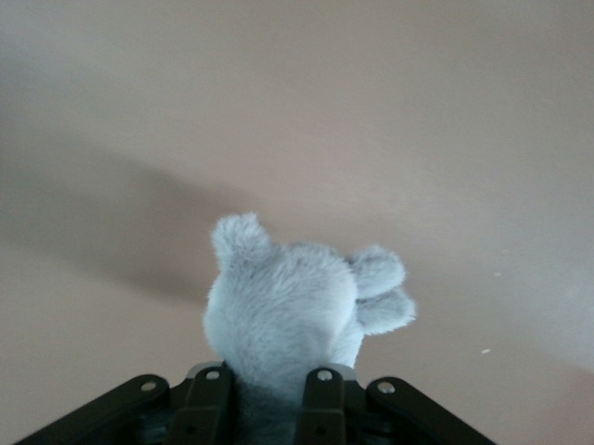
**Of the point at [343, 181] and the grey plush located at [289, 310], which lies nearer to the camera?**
The grey plush located at [289, 310], by the look of it.

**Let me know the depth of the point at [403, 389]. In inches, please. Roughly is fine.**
Its depth is about 4 in.

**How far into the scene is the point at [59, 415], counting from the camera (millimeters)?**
It's 283 mm away.

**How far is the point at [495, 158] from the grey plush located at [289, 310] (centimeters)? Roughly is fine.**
approx 29 cm

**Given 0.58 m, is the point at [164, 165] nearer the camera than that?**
yes

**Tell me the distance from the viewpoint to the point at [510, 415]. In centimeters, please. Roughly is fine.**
Depth: 40 cm.

